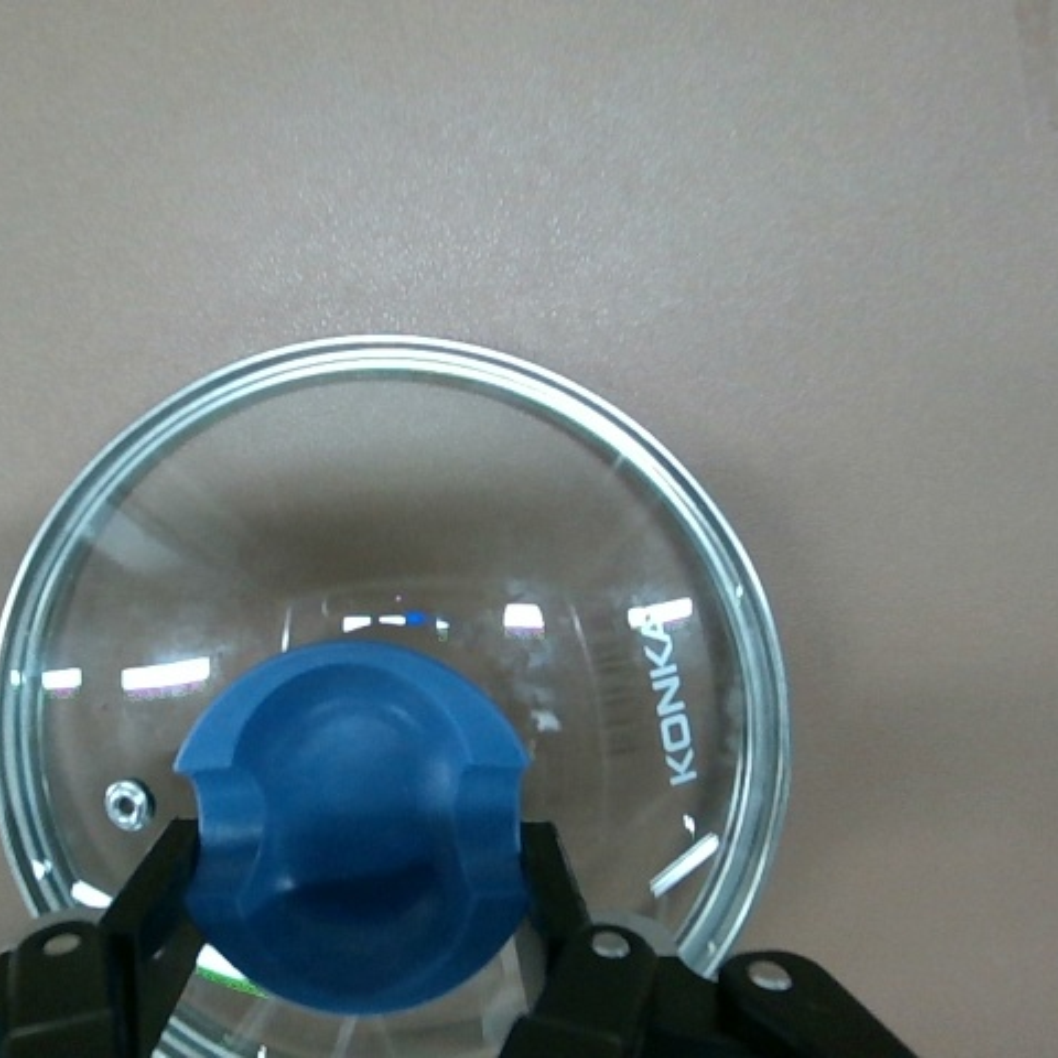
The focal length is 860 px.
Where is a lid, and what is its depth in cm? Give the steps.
Location: (439, 501)
Opposite edges: (6, 605), (781, 676)
Apparent span = √((781 - 6)² + (676 - 605)²) = 778 px
True span ≈ 16.6 cm
Distance = focal length · true span / apparent span = 860 · 16.6 / 778 = 18.3 cm
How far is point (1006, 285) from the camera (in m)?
0.178
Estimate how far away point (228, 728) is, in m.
0.143
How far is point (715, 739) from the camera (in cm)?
18.1
